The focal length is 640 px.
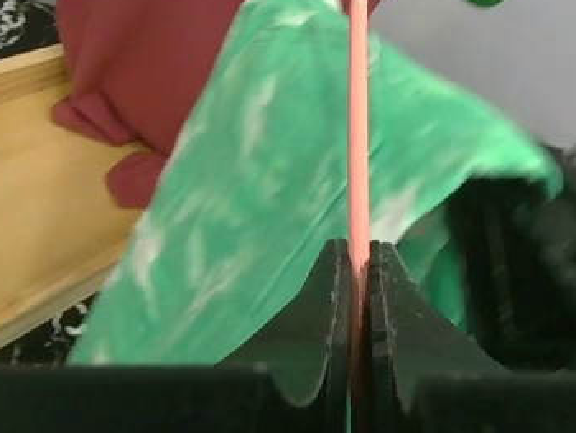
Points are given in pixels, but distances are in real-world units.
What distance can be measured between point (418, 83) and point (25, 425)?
0.194 m

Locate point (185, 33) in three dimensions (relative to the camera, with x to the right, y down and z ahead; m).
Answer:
(-0.087, -0.158, 0.562)

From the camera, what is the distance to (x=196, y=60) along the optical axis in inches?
22.63

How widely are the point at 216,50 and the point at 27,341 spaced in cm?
29.3

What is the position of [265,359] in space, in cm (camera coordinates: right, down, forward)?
(-0.3, 1.8, 8.4)

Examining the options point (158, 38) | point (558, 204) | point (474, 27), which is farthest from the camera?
point (474, 27)

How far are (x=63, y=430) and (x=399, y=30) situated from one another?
839 millimetres

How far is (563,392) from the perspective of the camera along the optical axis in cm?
3.2

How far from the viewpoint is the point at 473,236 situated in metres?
0.197

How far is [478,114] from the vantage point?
0.192 metres

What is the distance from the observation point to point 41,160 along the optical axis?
26.16 inches

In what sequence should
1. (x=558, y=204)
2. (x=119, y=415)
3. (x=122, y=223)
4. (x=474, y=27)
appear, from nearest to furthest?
1. (x=119, y=415)
2. (x=558, y=204)
3. (x=122, y=223)
4. (x=474, y=27)

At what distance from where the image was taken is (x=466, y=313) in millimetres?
195

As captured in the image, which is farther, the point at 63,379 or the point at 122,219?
the point at 122,219

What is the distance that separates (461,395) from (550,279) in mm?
140

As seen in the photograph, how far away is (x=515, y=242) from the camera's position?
18.4 centimetres

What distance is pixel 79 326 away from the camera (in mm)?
597

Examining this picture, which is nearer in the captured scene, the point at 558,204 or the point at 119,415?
the point at 119,415

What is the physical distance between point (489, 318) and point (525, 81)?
2.615ft

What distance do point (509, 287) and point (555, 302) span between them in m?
0.025

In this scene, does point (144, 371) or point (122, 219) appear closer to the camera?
point (144, 371)

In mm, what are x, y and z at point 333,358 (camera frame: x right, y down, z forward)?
(6, 18, 85)

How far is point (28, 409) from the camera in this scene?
0.115ft
